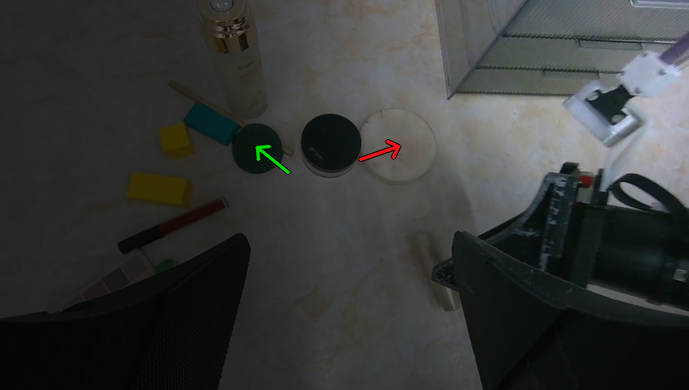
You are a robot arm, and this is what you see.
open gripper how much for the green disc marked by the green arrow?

5.1 cm.

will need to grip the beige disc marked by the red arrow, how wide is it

8.4 cm.

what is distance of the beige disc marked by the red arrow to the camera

38.4 cm.

